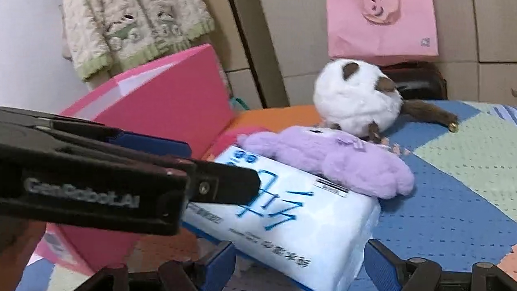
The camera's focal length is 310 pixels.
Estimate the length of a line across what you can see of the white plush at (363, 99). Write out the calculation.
True size ≈ 8.4 cm
Opposite edges: (315, 83), (399, 112)
Size in pixels = √((399 - 315)² + (112 - 83)²) = 89 px
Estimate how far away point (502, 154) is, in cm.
22.0
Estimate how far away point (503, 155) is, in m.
0.22
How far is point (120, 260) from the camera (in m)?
0.22
